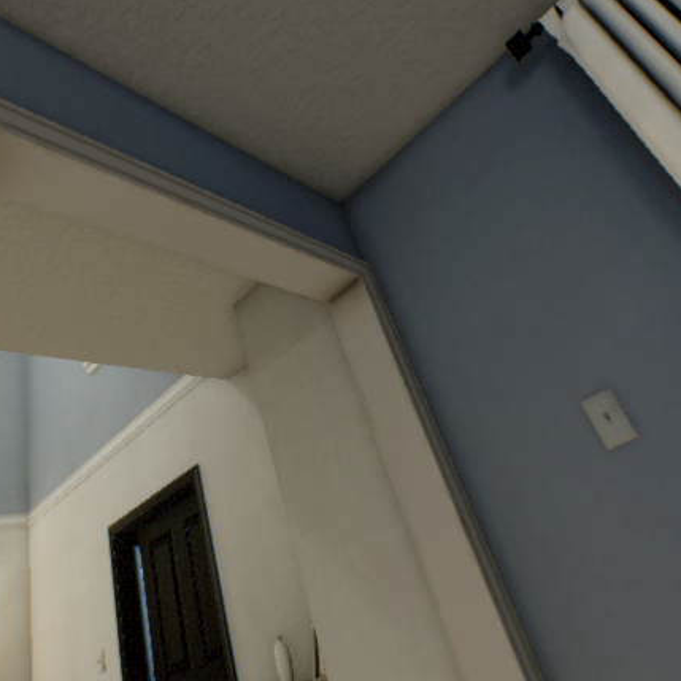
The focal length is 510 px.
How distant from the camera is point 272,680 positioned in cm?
235

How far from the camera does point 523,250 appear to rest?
1.45m

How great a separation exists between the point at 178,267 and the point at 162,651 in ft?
8.43

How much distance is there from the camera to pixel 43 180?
1033mm

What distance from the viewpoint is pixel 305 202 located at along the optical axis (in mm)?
1745

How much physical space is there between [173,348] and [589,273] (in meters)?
1.87

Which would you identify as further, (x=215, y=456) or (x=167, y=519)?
(x=167, y=519)

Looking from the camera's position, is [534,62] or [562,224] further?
[534,62]

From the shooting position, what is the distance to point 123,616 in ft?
10.6

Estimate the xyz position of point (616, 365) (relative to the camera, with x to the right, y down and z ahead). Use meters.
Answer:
(0.68, 0.06, 1.25)

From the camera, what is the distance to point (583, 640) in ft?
3.94

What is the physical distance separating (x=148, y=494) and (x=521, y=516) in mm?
2660

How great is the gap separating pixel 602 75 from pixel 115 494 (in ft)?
12.0

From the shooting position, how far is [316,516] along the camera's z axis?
1.79 m

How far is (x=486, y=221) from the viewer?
1.55m

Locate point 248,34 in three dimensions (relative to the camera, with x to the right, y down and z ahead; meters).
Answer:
(-0.24, -0.79, 1.31)

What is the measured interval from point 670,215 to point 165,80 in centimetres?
132

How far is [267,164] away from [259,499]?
1682 mm

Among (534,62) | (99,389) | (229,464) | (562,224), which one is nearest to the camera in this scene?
(562,224)

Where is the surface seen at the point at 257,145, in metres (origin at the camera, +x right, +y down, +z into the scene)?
(-0.26, -0.62, 1.61)

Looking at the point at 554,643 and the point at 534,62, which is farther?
the point at 534,62

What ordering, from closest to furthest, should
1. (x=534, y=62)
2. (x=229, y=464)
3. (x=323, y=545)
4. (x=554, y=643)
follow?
(x=554, y=643) < (x=534, y=62) < (x=323, y=545) < (x=229, y=464)

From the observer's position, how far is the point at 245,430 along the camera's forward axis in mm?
2765
